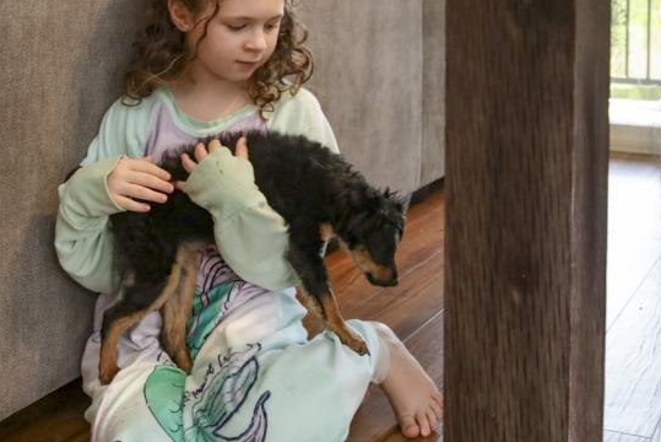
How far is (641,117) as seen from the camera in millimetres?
3580

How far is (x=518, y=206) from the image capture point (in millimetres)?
723

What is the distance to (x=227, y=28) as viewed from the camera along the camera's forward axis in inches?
56.9

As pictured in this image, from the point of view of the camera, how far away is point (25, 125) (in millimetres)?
1360

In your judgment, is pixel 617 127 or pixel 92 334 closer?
pixel 92 334

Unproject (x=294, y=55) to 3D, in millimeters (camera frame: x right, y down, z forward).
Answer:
(-57, -266, 1820)

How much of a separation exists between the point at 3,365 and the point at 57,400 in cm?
23

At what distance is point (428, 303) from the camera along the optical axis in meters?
2.02

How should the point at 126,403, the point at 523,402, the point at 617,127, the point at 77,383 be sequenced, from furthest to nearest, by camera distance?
1. the point at 617,127
2. the point at 77,383
3. the point at 126,403
4. the point at 523,402

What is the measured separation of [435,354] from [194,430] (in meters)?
0.54

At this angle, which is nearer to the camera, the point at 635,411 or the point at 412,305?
the point at 635,411

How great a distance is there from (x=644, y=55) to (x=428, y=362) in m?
2.50

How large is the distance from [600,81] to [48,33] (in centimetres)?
84

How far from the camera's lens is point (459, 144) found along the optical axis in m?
0.73

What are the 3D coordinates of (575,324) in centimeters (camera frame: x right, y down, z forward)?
(16, 7, 73)

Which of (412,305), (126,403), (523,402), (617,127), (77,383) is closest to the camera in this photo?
(523,402)

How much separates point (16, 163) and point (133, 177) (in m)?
0.14

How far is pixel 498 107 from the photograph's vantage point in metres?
0.72

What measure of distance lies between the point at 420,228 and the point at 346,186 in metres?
1.21

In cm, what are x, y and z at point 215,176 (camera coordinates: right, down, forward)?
(-14, -5, 135)

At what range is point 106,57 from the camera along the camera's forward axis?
1494mm

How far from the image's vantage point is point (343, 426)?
1.40m
